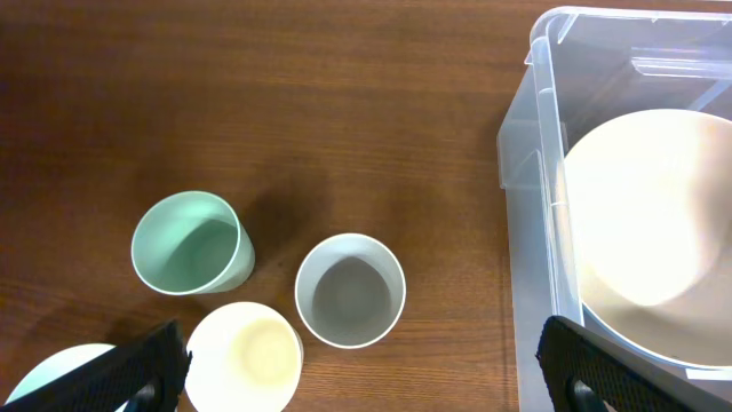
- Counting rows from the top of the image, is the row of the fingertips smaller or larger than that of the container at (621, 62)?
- larger
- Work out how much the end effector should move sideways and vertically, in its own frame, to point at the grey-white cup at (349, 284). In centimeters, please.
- left 1.5 centimeters / down 13.9 centimeters
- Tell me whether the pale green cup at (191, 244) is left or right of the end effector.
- left
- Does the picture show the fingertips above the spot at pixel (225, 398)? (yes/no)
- yes
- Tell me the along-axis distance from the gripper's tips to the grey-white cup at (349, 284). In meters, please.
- 0.201 meters
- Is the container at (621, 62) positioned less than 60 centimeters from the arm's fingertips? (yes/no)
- yes
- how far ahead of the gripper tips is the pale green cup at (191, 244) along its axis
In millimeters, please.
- 213 millimeters
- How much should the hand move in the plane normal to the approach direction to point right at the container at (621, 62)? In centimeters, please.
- right 20.5 centimeters / up 4.7 centimeters
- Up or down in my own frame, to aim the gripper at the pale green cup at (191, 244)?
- down
